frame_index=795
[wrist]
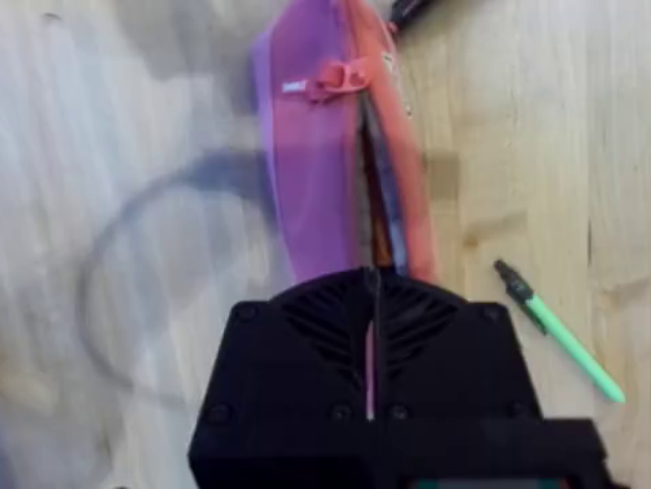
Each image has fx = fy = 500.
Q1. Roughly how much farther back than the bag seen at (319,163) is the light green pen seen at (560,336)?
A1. Approx. 0.100 meters

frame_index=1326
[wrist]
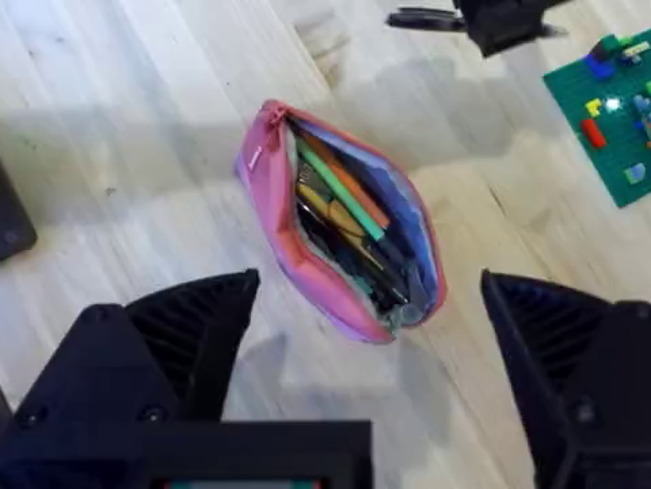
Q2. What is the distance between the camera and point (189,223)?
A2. Approx. 0.448 meters

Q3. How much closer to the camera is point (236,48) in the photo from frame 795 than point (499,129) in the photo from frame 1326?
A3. 0.202 meters

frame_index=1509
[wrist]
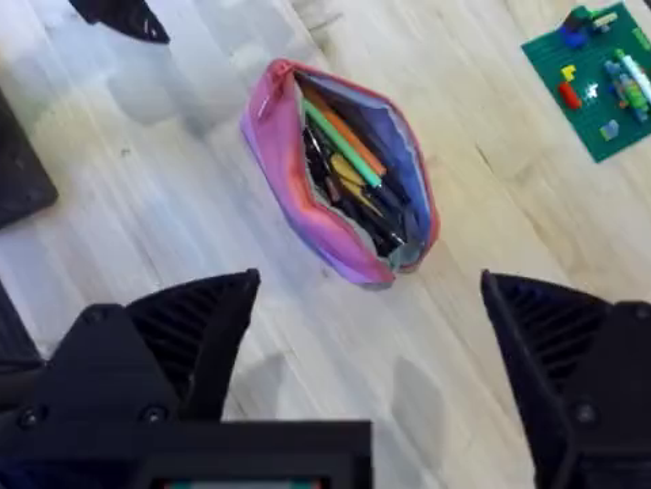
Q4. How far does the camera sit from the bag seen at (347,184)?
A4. Approx. 0.455 meters

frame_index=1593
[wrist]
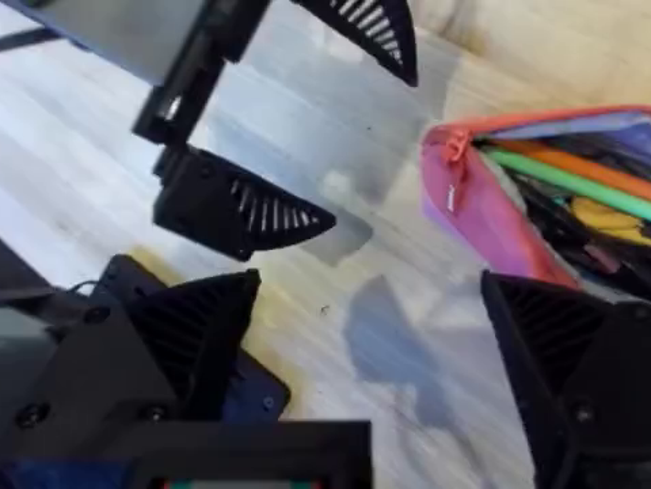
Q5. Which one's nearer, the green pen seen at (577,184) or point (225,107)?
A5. The green pen seen at (577,184)

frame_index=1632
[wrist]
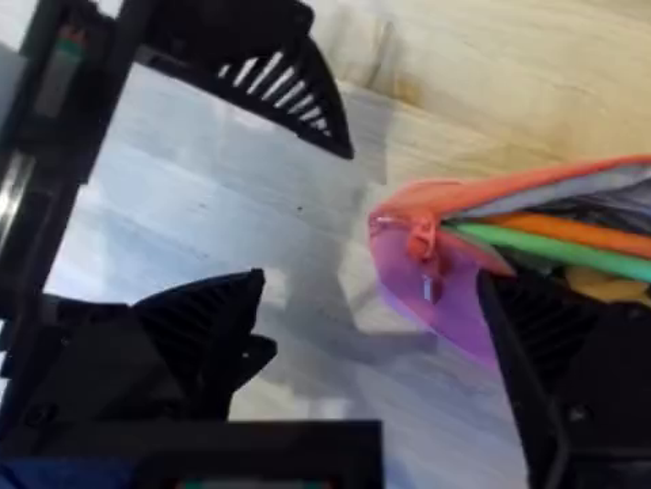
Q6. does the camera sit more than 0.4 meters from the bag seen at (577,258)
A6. No

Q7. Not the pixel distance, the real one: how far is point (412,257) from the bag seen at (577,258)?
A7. Approx. 0.082 meters

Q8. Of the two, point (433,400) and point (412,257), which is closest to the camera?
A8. Point (412,257)

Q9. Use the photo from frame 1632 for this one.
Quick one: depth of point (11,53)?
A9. Approx. 0.140 meters

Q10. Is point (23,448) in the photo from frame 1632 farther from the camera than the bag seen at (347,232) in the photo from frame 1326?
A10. No

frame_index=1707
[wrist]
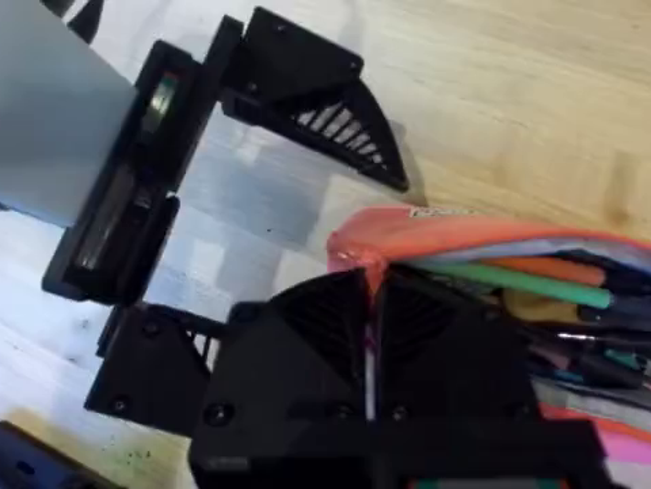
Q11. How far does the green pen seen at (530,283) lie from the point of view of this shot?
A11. Approx. 0.241 meters

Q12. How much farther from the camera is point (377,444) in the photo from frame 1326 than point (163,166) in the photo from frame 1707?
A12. 0.227 meters

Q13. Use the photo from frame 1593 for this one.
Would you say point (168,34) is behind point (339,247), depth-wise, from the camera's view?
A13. No

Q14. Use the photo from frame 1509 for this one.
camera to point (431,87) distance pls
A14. Approx. 0.529 meters

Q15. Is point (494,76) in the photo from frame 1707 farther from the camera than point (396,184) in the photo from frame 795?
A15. Yes

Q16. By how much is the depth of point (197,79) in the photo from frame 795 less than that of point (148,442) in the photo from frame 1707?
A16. 0.058 meters

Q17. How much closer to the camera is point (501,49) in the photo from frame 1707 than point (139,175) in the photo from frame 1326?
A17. 0.134 meters

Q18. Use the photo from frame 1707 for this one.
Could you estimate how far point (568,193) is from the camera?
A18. Approx. 0.299 meters

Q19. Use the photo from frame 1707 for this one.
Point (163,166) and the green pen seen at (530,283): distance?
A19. Approx. 0.178 meters

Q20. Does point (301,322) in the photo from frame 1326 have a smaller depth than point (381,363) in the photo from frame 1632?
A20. No

